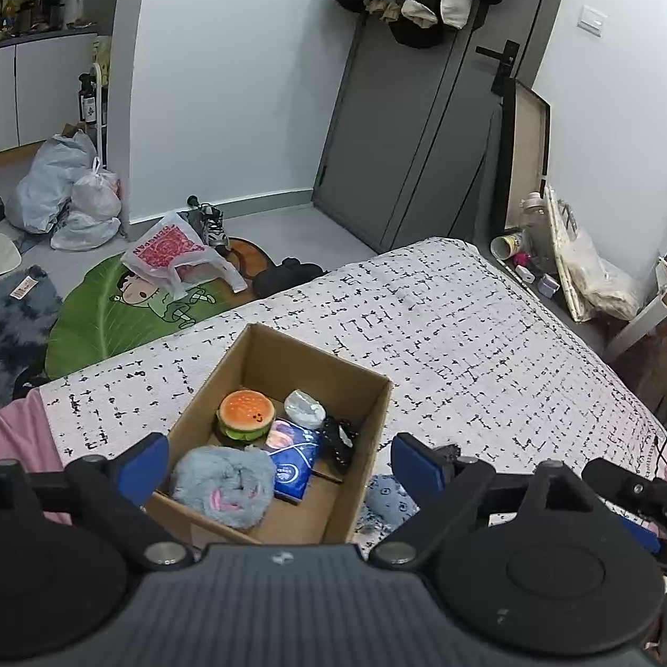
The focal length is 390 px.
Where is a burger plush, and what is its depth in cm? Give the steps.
Location: (245, 409)
Edge pixels: (233, 439), (257, 391)
Apparent size = sqrt((257 - 233)^2 + (439 - 391)^2) = 54 px
True size ≈ 5.4 cm
Depth = focal length * true size / apparent size = 390 * 5.4 / 54 = 39.0 cm
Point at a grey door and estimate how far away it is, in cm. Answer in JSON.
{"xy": [406, 113], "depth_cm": 125.4}
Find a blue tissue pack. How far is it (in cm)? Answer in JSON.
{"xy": [293, 451], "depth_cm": 36.2}
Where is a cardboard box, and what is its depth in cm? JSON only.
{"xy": [354, 369], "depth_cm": 37.2}
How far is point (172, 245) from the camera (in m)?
1.18
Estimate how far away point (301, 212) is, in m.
1.73
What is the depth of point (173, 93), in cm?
105.2
